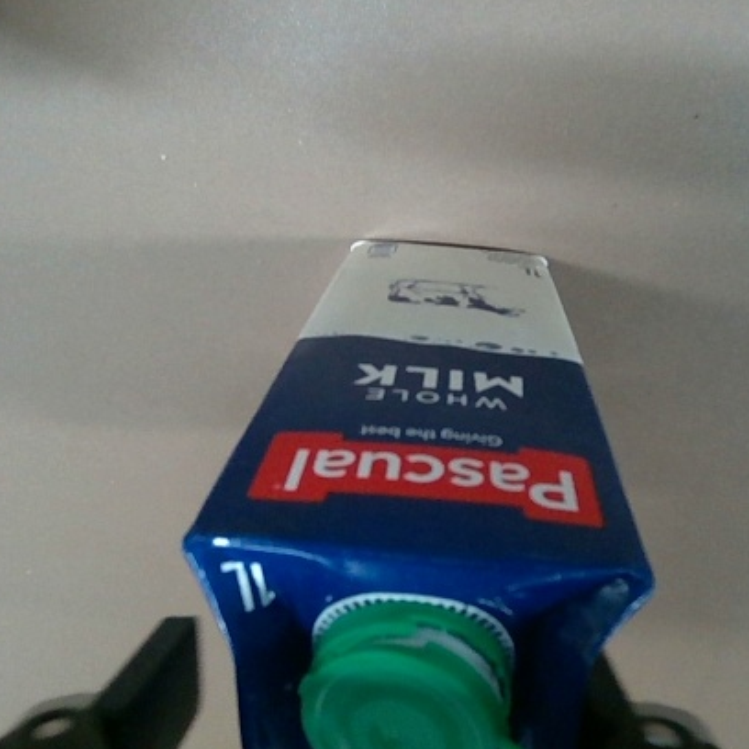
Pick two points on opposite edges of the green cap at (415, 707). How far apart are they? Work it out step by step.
Actual span: about 3.2 cm
Edges: (311, 669), (518, 744)
Span in pixels = sqrt((518 - 311)^2 + (744 - 669)^2) = 220 px
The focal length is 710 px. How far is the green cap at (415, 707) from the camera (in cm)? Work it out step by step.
Distance = focal length * actual span / span in pixels = 710 * 3.2 / 220 = 10.3 cm
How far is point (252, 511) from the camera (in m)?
0.11
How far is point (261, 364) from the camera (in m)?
0.30
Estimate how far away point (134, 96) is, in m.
0.26
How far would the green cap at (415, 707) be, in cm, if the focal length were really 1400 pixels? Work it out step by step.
Distance = focal length * actual span / span in pixels = 1400 * 3.2 / 220 = 20.4 cm
